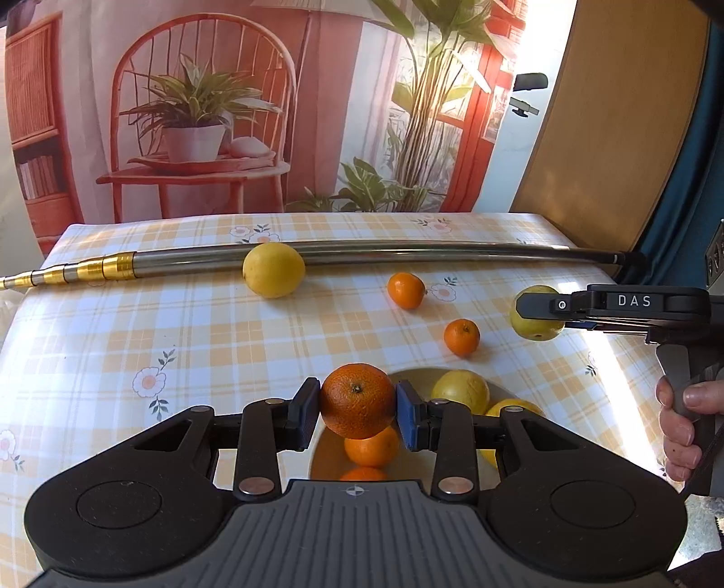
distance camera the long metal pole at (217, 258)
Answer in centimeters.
The long metal pole at (217, 258) sits about 33.9 centimeters away.

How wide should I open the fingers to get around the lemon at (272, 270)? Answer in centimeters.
It's about 5.7 centimeters across.

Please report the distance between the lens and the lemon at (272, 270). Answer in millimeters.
Roughly 307 millimeters.

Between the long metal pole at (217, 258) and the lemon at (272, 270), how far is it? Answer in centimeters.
Estimated: 8.0 centimeters.

